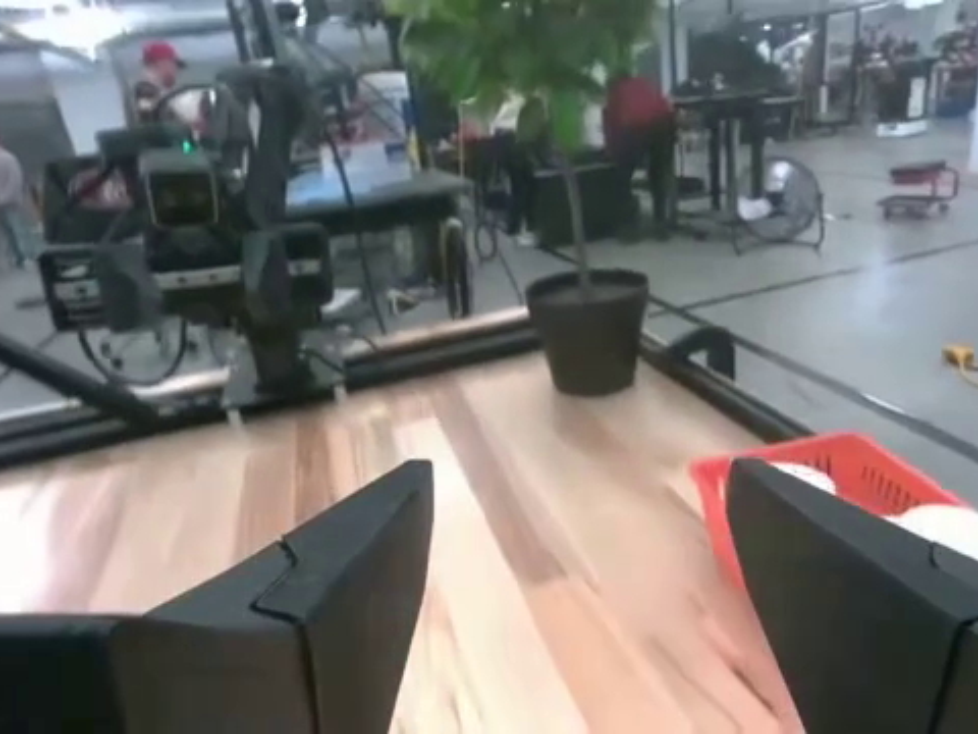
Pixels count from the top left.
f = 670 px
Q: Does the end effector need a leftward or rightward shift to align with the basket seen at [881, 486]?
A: right
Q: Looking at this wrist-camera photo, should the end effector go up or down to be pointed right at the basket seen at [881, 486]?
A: down
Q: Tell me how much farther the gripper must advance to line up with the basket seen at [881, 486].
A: 9.7 inches
